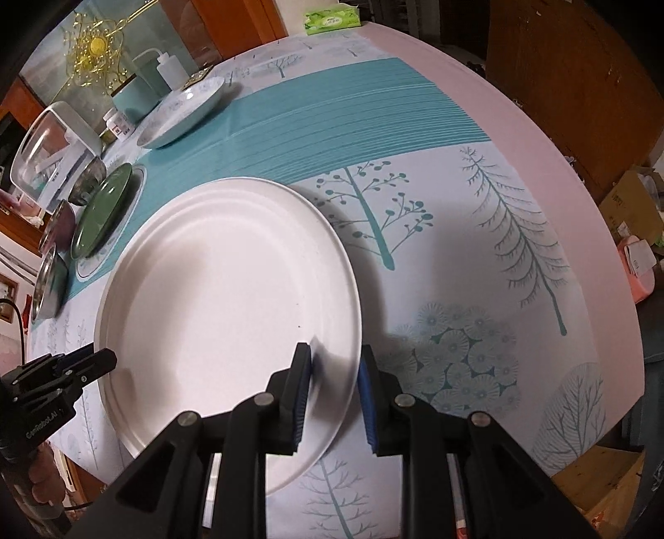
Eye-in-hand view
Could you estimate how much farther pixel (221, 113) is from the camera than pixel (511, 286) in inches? Pixel (221, 113) is farther from the camera than pixel (511, 286) by 5.8 inches.
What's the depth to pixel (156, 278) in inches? The image puts pixel (156, 278) at a depth of 6.9 inches.
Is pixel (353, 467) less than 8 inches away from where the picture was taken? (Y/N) Y
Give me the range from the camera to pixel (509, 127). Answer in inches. Pixel (509, 127) has a depth from the camera of 6.7 inches.
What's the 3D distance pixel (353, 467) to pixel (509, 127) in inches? Taking depth into account, pixel (353, 467) and pixel (509, 127) are 12.3 inches apart.
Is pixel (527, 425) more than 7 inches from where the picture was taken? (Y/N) N
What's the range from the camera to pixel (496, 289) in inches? Looking through the camera, pixel (496, 289) is about 5.1 inches away.
